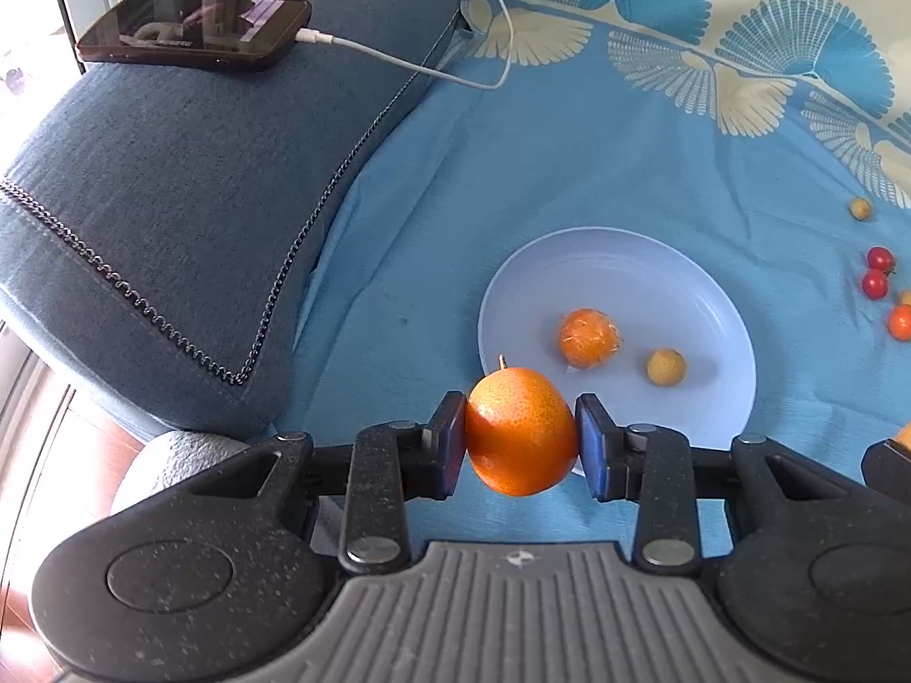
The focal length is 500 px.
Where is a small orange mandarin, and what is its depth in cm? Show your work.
Position in the image: (587, 337)
Edges: (572, 311), (601, 364)
Apparent size = √((601 - 572)² + (364 - 311)²) = 60 px
Actual size ≈ 3.9 cm
Depth = focal length × actual size / apparent size = 500 × 3.9 / 60 = 32.5 cm
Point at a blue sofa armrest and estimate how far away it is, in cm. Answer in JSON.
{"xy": [168, 182], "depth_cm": 19.8}
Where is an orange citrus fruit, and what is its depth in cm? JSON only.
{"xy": [520, 430], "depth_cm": 12.5}
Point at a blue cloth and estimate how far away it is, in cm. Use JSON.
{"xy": [606, 155], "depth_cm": 46.8}
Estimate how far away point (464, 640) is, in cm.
4.6
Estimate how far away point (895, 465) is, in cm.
12.2
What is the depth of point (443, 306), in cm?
34.3
